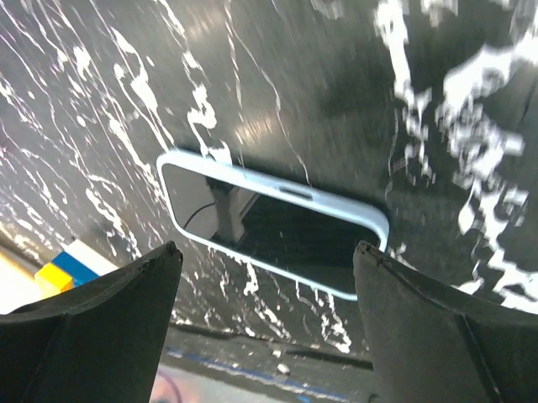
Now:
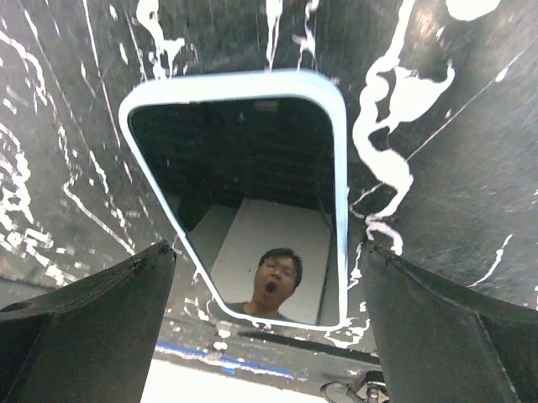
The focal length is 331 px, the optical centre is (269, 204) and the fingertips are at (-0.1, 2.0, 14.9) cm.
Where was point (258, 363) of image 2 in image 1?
[319, 387]
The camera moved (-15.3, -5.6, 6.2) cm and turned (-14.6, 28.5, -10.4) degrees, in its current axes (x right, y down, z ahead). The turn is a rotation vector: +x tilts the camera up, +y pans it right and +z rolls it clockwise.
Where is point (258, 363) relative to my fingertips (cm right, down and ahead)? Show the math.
Match in image 1: (319, 387)
Lens distortion: small
Corrected for the turn = (319, 387) rotated by (14.6, -28.5, 10.4) degrees = (126, 287)
Shift in x = 126 - 258 = -132 px
Pixels from centre = 126 - 269 = -143 px
Depth = (focal length · move right - pixels from centre · move ahead) / shift = (331 · (-15.3) - (-143) · 6.2) / (-132) = (-5064.3 - (-886.6)) / (-132) = -4177.7 / (-132) = 31.6 cm
Right of the camera = (x - centre x) · depth / focal length = (258 - 269) · 31.6 / 331 = -1.1 cm
Down from the camera = (y - centre y) · depth / focal length = (363 - 204) · 31.6 / 331 = 15.2 cm
From the fingertips = (right, down, depth) - fingertips = (-1.1, 15.2, 31.6) - (-0.1, 2.0, 14.9) = (-1.0, 13.2, 16.7) cm
Would closing now pinch that exact spot? no
